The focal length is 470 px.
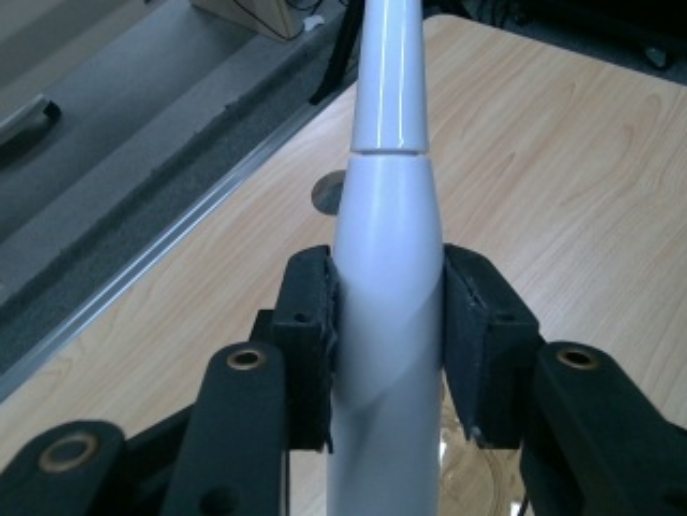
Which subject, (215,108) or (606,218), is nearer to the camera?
(606,218)

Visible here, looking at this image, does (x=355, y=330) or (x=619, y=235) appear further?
(x=619, y=235)

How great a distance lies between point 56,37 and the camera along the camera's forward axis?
106.9cm

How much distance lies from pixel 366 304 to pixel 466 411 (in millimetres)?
26

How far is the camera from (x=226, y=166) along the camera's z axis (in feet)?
4.378

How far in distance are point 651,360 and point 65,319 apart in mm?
1275

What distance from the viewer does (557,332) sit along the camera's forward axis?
0.304 metres

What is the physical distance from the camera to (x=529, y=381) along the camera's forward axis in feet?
0.247

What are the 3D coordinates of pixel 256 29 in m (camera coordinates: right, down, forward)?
(-0.298, -0.784, 1.587)

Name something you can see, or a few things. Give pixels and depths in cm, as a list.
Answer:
- electric toothbrush (387,267): 8.8 cm

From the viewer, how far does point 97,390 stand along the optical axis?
1.150 feet

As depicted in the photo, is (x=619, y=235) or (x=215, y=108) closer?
(x=619, y=235)

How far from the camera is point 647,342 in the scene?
28.9 cm

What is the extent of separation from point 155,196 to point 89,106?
1.846 ft

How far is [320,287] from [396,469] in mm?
41

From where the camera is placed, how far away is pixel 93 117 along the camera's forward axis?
5.111ft

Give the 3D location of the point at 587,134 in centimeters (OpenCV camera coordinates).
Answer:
(19.9, -10.1, 38.0)

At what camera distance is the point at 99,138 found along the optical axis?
149.1cm
